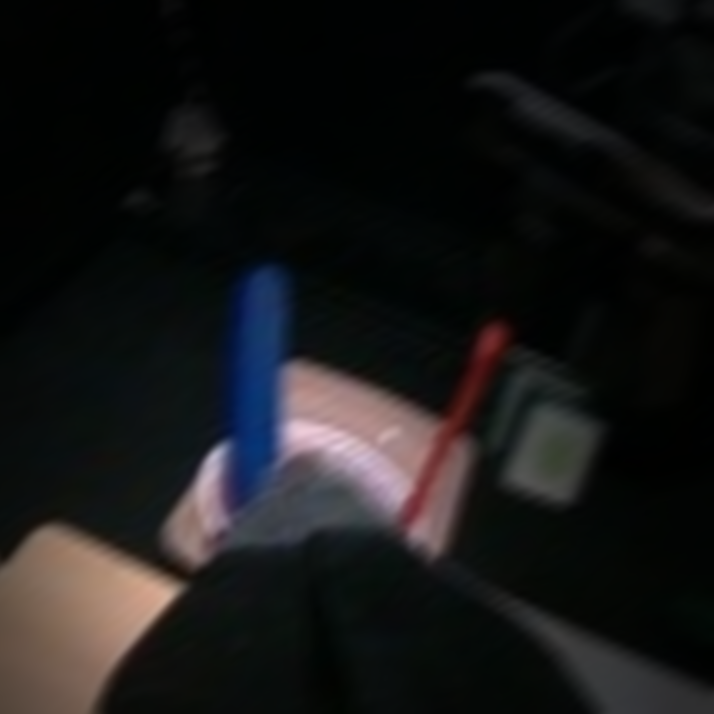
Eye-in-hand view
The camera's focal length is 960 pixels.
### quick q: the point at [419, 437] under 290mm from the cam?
no

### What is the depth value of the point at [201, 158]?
around 869mm

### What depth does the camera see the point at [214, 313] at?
around 697mm

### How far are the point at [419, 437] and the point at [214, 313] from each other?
around 177mm

